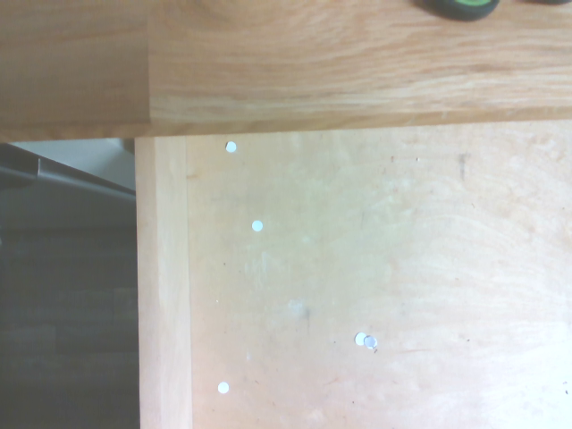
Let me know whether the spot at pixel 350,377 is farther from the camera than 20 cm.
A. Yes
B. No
A. Yes
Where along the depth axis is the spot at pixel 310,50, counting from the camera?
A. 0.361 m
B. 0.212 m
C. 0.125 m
B. 0.212 m
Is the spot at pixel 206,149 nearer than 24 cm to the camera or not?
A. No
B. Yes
A. No
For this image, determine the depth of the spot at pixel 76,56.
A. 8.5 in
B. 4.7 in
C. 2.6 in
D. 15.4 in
A. 8.5 in
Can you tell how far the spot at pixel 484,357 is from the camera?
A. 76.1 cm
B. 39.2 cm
B. 39.2 cm
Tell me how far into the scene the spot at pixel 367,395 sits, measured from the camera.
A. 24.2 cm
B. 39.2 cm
B. 39.2 cm
